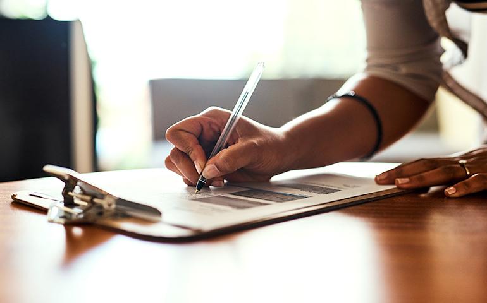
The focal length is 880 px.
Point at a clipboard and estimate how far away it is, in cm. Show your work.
Pixel: (150, 217)
Opposite edges: (11, 195), (403, 192)
Span in pixels = √((403 - 11)² + (195 - 192)²) = 392 px
Physical span ≈ 30.8 cm
Distance = focal length × physical span / span in pixels = 880 × 30.8 / 392 = 69.1 cm
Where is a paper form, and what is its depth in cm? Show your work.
Pixel: (245, 193)
Opposite edges: (96, 183), (392, 185)
Span in pixels = √((392 - 96)² + (185 - 183)²) = 296 px
Physical span ≈ 26.4 cm
Distance = focal length × physical span / span in pixels = 880 × 26.4 / 296 = 78.5 cm
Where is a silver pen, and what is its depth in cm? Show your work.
Pixel: (234, 117)
Opposite edges: (195, 193), (262, 62)
Span in pixels = √((262 - 195)² + (193 - 62)²) = 147 px
Physical span ≈ 13.5 cm
Distance = focal length × physical span / span in pixels = 880 × 13.5 / 147 = 80.8 cm
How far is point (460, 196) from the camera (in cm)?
80.2
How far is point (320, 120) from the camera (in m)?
0.964
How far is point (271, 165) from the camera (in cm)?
87.1
